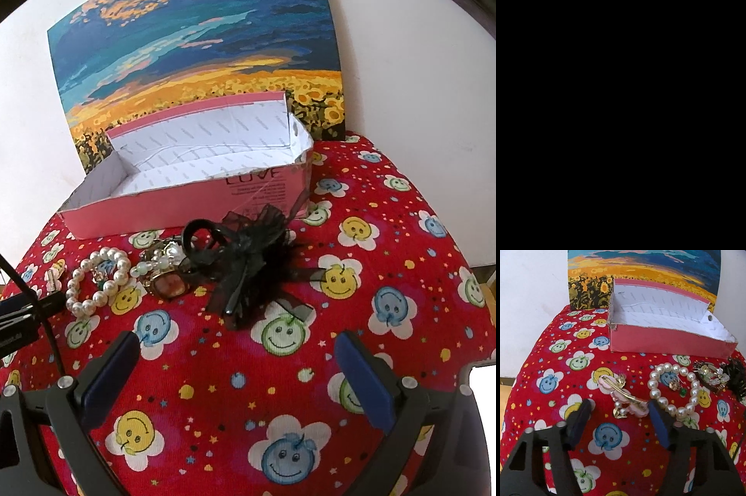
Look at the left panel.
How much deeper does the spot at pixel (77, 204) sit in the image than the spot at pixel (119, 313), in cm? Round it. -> 9
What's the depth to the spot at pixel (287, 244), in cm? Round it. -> 18
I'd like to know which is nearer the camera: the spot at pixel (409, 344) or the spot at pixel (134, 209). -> spot at pixel (409, 344)
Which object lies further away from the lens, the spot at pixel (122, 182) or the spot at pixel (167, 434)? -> spot at pixel (122, 182)
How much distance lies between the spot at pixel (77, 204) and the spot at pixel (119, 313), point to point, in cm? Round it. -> 19
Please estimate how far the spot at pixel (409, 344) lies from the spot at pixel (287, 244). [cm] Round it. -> 12
